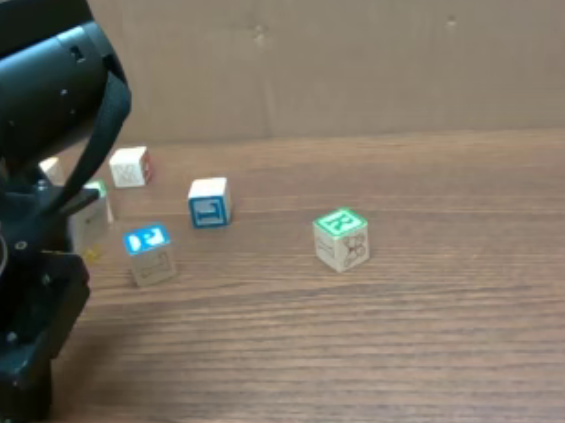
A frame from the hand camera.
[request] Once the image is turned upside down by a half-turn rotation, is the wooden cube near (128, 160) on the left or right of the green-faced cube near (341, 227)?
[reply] Right
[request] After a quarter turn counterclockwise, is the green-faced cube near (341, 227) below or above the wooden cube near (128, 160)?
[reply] Above
